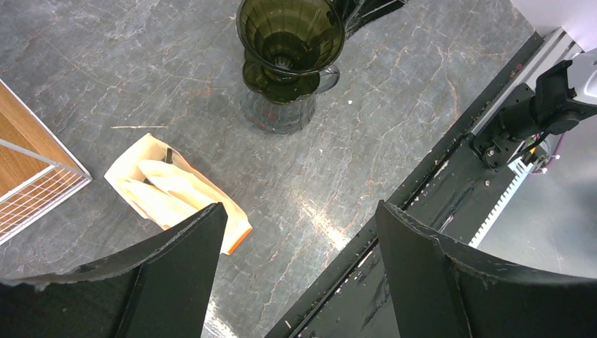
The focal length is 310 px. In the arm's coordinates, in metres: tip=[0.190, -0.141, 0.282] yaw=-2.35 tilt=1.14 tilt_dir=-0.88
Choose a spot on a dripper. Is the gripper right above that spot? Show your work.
Dripper: at (289, 32)
Spot straight below the gripper: (256, 232)
Gap right in the image ≈ 0.021 m
Gap up in the image ≈ 0.225 m
Image right, in the arm's axes = (cos(yaw), sin(yaw)) = (cos(-2.35), sin(-2.35)) = (-0.703, -0.711)
Image up, in the arm's axes = (-sin(yaw), cos(yaw)) = (0.711, -0.703)
Move = gap right × image right + gap up × image up = 0.021 × (-0.703, -0.711) + 0.225 × (0.711, -0.703) = (0.145, -0.173) m
New position = tip + move = (0.190, -0.141) + (0.145, -0.173) = (0.335, -0.314) m
Length of the move = √(0.145² + (-0.173)²) = 0.226 m
Lined up (within 0.02 m)? 0.226 ≥ 0.02, so no
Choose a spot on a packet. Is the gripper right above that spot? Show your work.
Packet: at (173, 189)
Spot straight below the gripper: (256, 232)
Gap right in the image ≈ -0.089 m
Gap up in the image ≈ 0.034 m
Image right, in the arm's axes = (cos(yaw), sin(yaw)) = (cos(-2.35), sin(-2.35)) = (-0.703, -0.711)
Image up, in the arm's axes = (-sin(yaw), cos(yaw)) = (0.711, -0.703)
Move = gap right × image right + gap up × image up = -0.089 × (-0.703, -0.711) + 0.034 × (0.711, -0.703) = (0.087, 0.039) m
New position = tip + move = (0.190, -0.141) + (0.087, 0.039) = (0.277, -0.102) m
Length of the move = √(0.087² + 0.039²) = 0.095 m
Lined up (within 0.02 m)? 0.095 ≥ 0.02, so no
